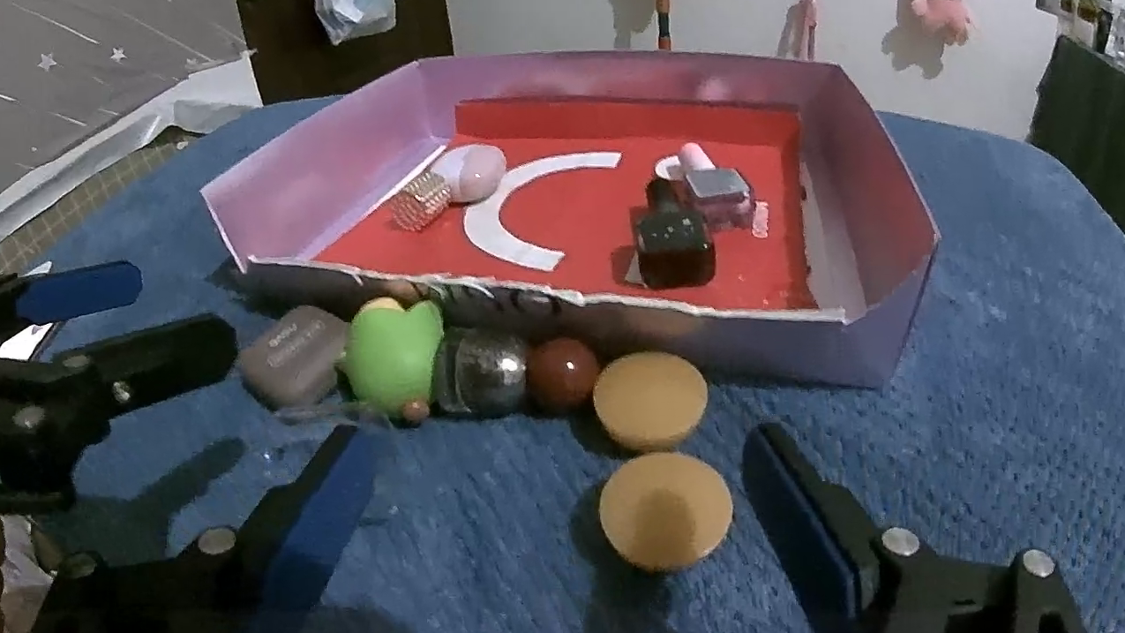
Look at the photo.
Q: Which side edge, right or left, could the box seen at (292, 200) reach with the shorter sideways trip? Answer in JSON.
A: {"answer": "left"}
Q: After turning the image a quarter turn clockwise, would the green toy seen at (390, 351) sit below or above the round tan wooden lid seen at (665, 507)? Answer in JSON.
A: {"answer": "above"}
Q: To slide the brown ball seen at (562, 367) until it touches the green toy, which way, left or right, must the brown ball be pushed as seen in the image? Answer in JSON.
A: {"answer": "left"}
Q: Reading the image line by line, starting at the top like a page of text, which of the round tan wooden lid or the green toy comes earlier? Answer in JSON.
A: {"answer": "the green toy"}
